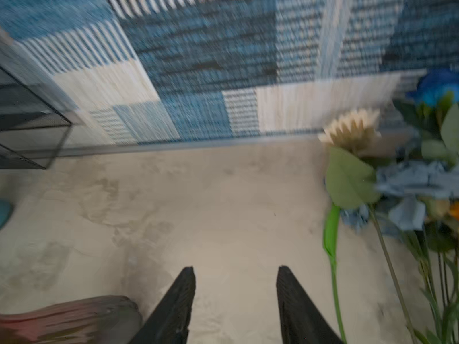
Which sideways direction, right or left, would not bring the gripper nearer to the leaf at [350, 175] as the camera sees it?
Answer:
Left
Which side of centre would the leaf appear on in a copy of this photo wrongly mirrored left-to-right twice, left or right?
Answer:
Right
